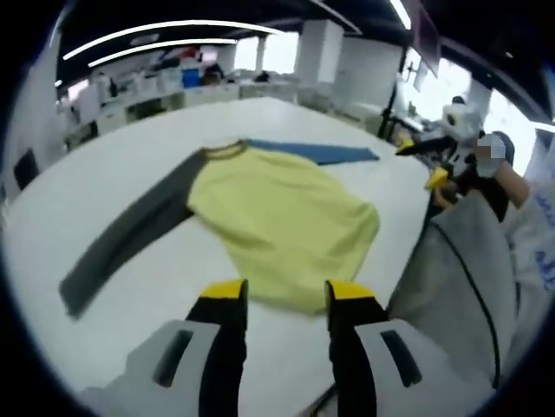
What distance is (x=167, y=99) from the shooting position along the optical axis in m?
2.170

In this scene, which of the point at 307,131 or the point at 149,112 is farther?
the point at 149,112

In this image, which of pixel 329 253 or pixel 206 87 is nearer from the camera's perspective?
pixel 329 253

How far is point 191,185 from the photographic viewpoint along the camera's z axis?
331 millimetres

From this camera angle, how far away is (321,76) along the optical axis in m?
3.493

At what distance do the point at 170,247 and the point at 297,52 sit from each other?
5078 millimetres

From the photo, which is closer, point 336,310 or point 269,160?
point 336,310

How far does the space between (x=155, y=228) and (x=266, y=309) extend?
209 mm

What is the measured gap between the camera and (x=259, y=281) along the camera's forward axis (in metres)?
0.206

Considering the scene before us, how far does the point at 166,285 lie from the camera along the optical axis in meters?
0.182

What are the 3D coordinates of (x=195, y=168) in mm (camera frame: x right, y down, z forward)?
(-201, -81, 375)

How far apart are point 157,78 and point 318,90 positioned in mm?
2990

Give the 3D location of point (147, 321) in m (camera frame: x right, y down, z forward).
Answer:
(-0.162, 0.138, 0.138)

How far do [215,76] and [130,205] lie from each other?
8.040 feet

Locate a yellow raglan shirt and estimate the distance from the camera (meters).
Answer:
(282,226), 0.281 meters

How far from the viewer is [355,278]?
0.233 metres

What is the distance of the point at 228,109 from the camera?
2.726 ft

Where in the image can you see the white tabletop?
[130,156]

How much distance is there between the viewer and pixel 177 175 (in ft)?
1.140
